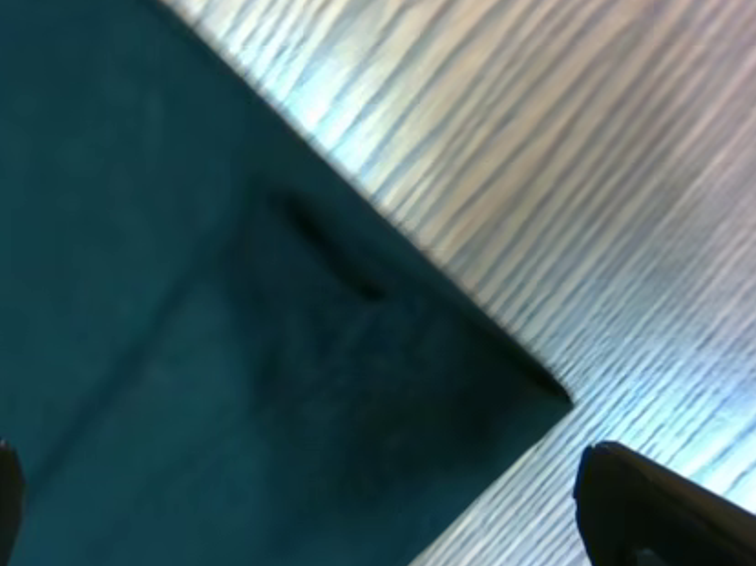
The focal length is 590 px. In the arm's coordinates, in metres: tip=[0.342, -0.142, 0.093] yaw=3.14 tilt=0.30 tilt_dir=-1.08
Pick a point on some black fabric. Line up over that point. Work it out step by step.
Black fabric: at (53, 258)
Where the gripper would land: (345, 313)
Error right in the picture ≈ -0.103 m
Error up in the picture ≈ 0.015 m
Picture right, in the arm's axes = (cos(yaw), sin(yaw)) = (cos(3.14), sin(3.14)) = (-1.000, 0.002)
Picture up, in the arm's axes = (-sin(yaw), cos(yaw)) = (-0.002, -1.000)
Move = error right × picture right + error up × picture up = -0.103 × (-1.000, 0.002) + 0.015 × (-0.002, -1.000) = (0.103, -0.015) m
Target = tip + move = (0.342, -0.142) + (0.103, -0.015) = (0.445, -0.157) m
Distance to move = √(0.103² + (-0.015)²) = 0.104 m
Lined up to begin with (within 0.02 m)? 0.104 ≥ 0.02, so no
